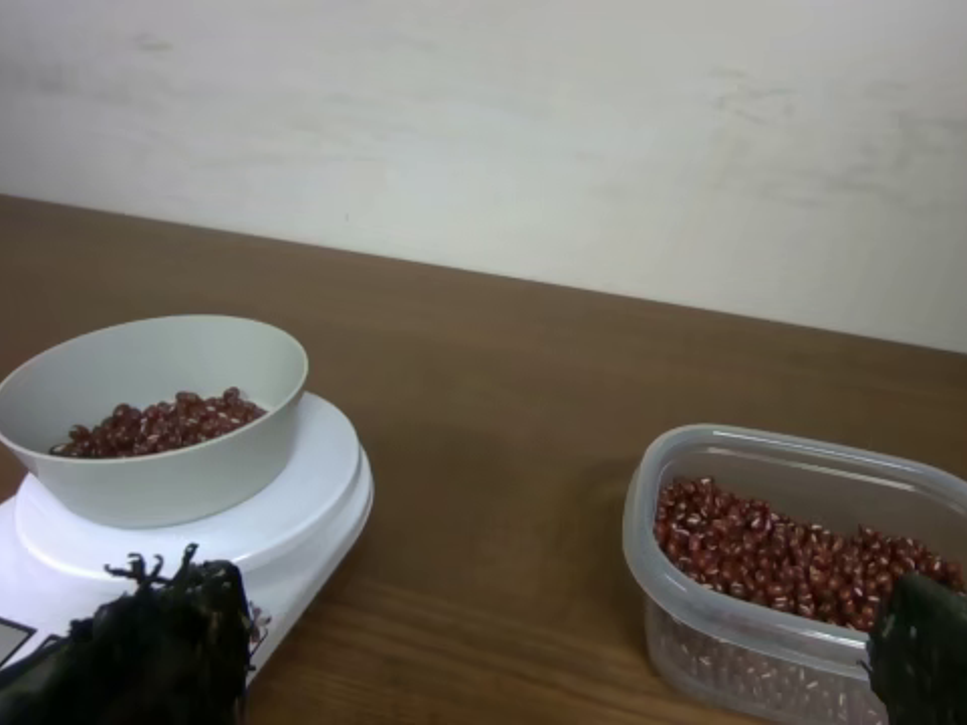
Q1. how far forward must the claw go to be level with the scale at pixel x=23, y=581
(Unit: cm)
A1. Roughly 12.7 cm ahead of the tips.

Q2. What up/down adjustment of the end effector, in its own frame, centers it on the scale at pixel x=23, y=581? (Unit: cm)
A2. It's 11.8 cm down.

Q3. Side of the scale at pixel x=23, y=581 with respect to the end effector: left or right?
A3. Left!

